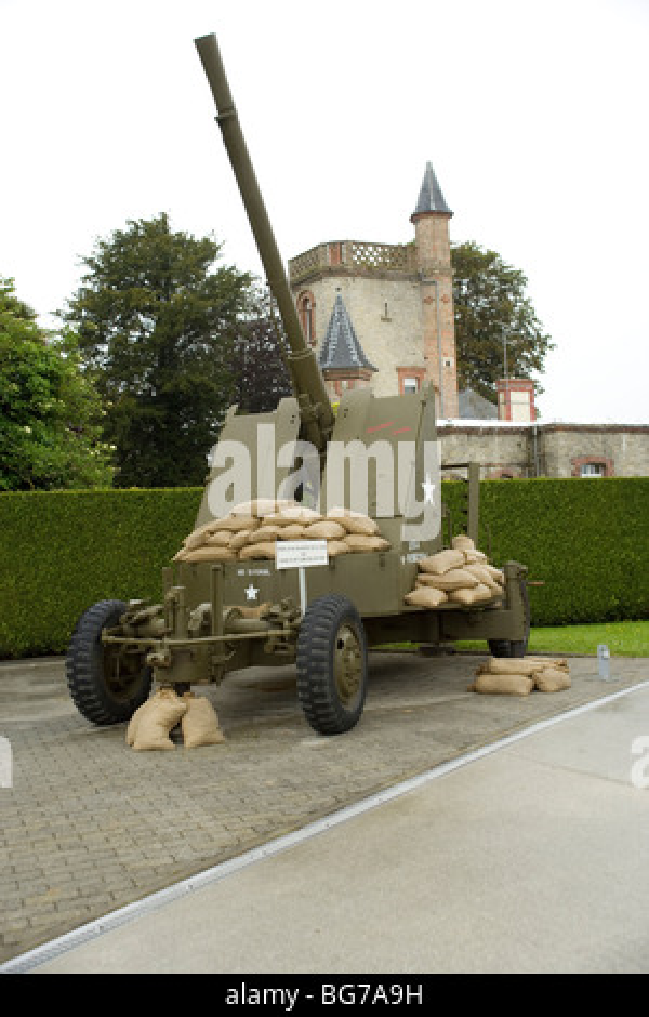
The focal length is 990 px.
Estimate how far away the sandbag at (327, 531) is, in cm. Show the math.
Edges: (304, 528), (345, 532)
Actual size ≈ 33.3 cm
Apparent size = √((345 - 304)² + (532 - 528)²) = 41 px
Depth = focal length × actual size / apparent size = 990 × 33.3 / 41 = 804.1 cm
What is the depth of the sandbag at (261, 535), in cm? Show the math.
Edges: (248, 535), (279, 532)
Actual size ≈ 25.6 cm
Apparent size = √((279 - 248)² + (535 - 532)²) = 31 px
Depth = focal length × actual size / apparent size = 990 × 25.6 / 31 = 817.5 cm
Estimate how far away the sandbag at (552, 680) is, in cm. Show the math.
Edges: (534, 680), (570, 680)
Actual size ≈ 32.8 cm
Apparent size = 570 - 534 = 36 px
Depth = focal length × actual size / apparent size = 990 × 32.8 / 36 = 902.0 cm
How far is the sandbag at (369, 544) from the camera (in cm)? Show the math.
Edges: (345, 543), (388, 543)
Actual size ≈ 35.9 cm
Apparent size = 388 - 345 = 43 px
Depth = focal length × actual size / apparent size = 990 × 35.9 / 43 = 826.5 cm
